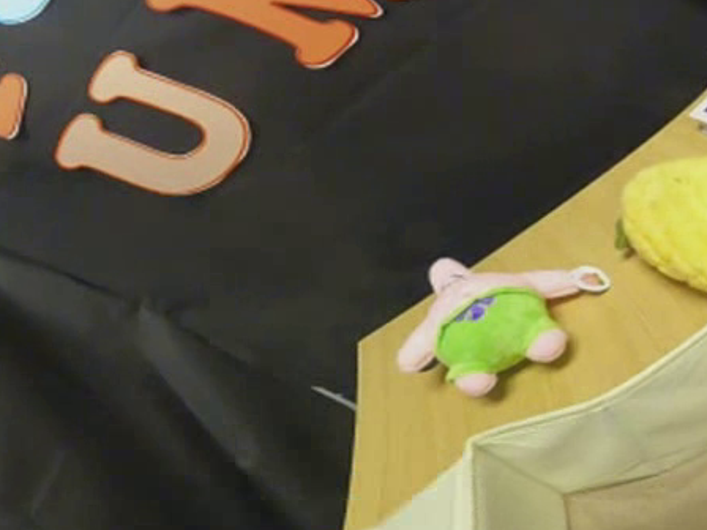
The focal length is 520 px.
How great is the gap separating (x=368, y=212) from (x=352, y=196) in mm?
39

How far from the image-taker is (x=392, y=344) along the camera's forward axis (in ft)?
2.624

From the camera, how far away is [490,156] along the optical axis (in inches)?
30.63

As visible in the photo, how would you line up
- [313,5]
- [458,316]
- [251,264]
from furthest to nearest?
[251,264] > [313,5] > [458,316]

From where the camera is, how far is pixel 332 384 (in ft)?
3.365

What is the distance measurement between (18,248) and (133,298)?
25.0 centimetres

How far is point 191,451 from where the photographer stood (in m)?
0.799

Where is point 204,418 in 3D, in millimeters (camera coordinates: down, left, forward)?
(320, 266, 871)

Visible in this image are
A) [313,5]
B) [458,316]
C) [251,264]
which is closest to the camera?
[458,316]

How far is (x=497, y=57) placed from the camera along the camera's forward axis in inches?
27.20

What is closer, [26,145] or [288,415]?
[26,145]

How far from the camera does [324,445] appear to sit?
3.167 feet

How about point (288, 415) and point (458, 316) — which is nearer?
point (458, 316)

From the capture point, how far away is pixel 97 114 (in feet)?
2.319

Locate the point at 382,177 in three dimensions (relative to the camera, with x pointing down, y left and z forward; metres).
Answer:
(-0.156, -0.052, 0.804)

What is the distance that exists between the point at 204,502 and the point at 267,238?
51.9cm

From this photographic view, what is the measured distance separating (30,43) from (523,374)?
0.841 m

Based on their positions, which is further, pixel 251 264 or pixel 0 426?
pixel 251 264

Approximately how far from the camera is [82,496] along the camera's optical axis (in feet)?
1.984

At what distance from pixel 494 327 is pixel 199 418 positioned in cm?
62.3

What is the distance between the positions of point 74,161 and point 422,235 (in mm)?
575

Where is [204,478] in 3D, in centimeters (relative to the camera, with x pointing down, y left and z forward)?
(41.3, 24.0, 77.4)

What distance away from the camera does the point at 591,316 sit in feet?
1.697
